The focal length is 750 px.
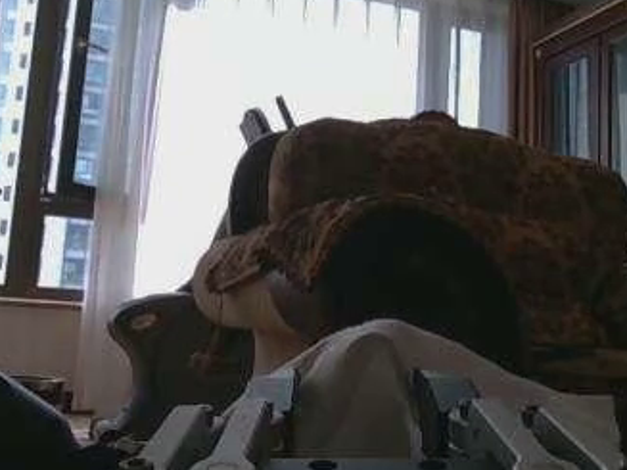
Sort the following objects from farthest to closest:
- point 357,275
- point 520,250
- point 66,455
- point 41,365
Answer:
point 41,365 → point 520,250 → point 357,275 → point 66,455

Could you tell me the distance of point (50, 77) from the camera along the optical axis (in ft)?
11.230

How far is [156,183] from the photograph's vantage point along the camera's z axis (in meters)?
3.460

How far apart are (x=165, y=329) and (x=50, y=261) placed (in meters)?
1.078

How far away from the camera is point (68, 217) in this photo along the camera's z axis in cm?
342.8

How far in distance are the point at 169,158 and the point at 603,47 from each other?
209.6cm

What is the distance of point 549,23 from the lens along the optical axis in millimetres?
4162

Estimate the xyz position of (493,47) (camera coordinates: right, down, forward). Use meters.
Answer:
(0.992, -1.036, 4.096)

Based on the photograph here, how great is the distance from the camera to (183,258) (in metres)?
3.475

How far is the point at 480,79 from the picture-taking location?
4051 mm

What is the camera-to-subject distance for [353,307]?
1005 mm

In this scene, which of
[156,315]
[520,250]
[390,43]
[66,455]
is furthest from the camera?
[390,43]

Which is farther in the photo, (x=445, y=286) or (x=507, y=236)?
(x=507, y=236)

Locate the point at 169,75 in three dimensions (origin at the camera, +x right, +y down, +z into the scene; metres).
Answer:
(-0.674, -0.750, 3.526)

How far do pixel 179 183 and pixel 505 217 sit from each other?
2.078 metres

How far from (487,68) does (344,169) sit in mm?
2689

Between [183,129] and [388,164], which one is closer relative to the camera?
[388,164]

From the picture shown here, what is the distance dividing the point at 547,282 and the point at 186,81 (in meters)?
2.369

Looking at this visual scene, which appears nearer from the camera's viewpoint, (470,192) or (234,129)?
(470,192)

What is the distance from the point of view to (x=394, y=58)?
12.873 feet

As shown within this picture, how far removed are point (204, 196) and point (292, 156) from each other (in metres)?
1.947

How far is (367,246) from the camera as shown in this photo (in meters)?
1.004

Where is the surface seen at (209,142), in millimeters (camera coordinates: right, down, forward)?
(-489, -438, 3563)
